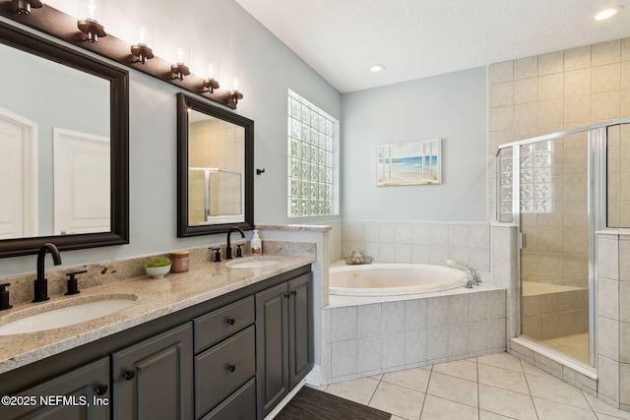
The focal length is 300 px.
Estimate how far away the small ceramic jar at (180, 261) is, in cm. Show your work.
Endpoints: (179, 250), (179, 273)
True span: about 12.4 cm
Apparent span = 273 - 250 = 23 px
Depth = focal length * true span / apparent span = 300 * 12.4 / 23 = 161.7 cm
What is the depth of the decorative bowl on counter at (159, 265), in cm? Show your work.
Endpoints: (144, 266), (171, 266)
True span: about 13.7 cm
Apparent span = 171 - 144 = 27 px
Depth = focal length * true span / apparent span = 300 * 13.7 / 27 = 152.2 cm
